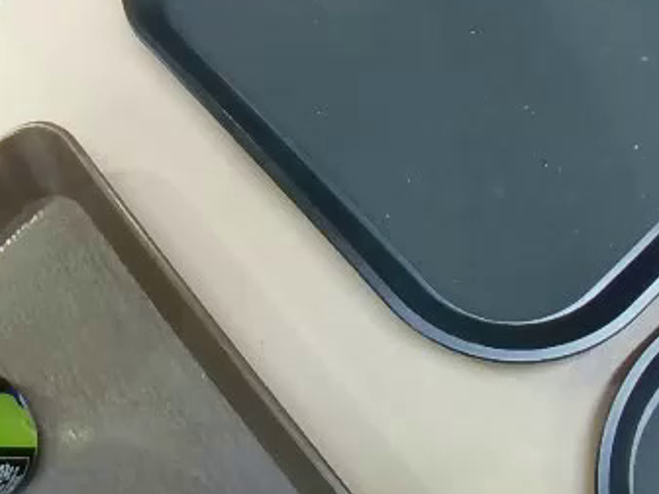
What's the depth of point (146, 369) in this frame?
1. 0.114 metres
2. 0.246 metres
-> 2
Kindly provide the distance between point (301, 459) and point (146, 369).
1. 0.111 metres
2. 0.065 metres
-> 2
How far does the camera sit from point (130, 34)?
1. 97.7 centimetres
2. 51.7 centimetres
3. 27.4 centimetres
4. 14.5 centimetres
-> 3
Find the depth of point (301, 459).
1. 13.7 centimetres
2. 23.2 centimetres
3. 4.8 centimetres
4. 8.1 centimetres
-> 2
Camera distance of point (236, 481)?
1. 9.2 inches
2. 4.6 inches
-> 1
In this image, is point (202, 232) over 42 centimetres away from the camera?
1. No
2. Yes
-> 1
